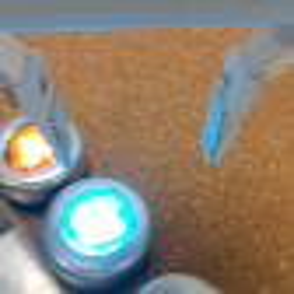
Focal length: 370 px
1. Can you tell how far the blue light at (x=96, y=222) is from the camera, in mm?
221 millimetres
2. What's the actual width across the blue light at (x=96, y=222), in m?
0.044 metres
